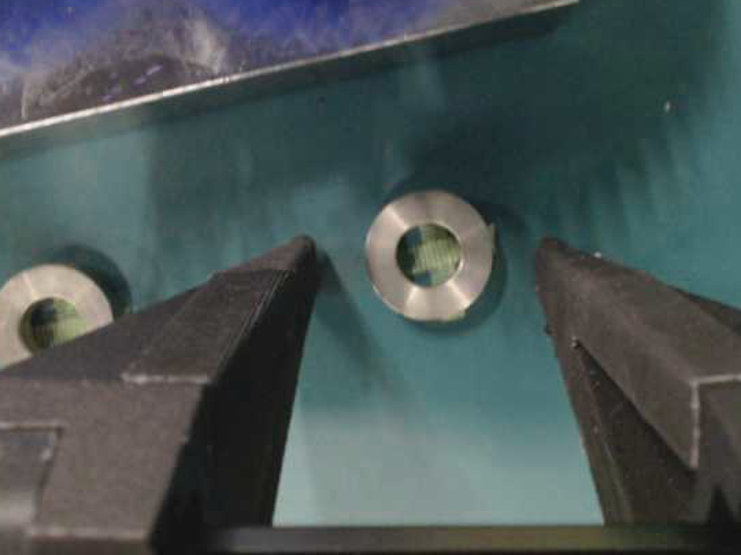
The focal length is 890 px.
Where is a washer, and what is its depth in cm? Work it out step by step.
Pixel: (432, 252)
Edges: (430, 191), (430, 321)
Span in the image = 321 - 191 = 130 px
True span ≈ 2.5 cm
Distance from the camera = focal length · true span / span in the image = 890 · 2.5 / 130 = 17.1 cm
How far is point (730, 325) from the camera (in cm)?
10.5
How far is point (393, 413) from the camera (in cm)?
17.6
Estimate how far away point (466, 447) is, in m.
0.176
